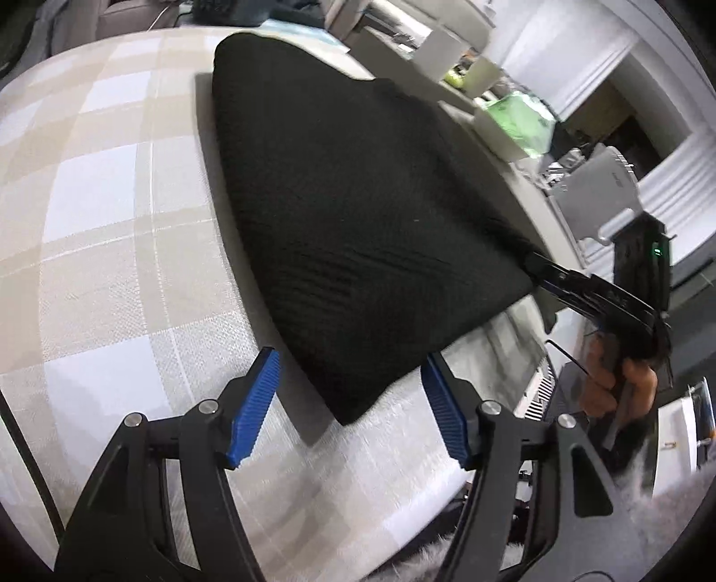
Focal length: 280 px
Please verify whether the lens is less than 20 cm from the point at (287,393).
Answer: Yes.
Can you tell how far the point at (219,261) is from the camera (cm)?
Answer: 13.0 cm.
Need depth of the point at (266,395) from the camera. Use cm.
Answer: 8.7 cm.
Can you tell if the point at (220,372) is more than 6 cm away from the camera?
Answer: Yes.
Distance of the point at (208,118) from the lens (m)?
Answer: 0.168 m.
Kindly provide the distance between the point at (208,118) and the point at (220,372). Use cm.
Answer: 18.9 cm.
